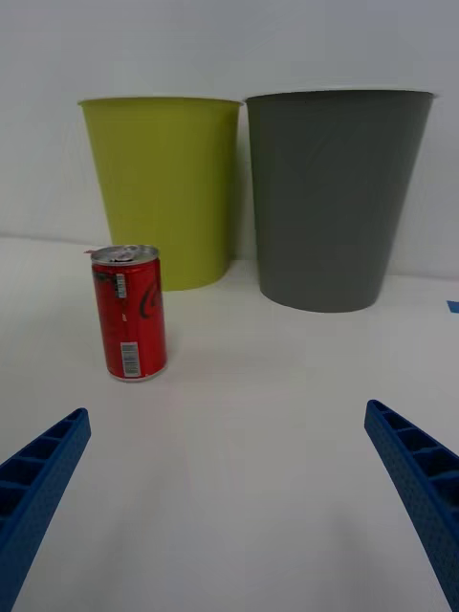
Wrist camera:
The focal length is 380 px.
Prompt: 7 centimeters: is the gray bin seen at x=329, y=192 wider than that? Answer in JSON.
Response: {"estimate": true}

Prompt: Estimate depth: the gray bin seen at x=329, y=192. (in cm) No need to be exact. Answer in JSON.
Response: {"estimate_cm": 37}

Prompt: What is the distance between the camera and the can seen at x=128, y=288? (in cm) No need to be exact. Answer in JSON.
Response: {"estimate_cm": 28}

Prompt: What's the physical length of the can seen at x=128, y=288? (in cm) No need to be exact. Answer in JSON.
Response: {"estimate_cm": 11}

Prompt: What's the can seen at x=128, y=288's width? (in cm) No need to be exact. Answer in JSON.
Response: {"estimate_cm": 5}

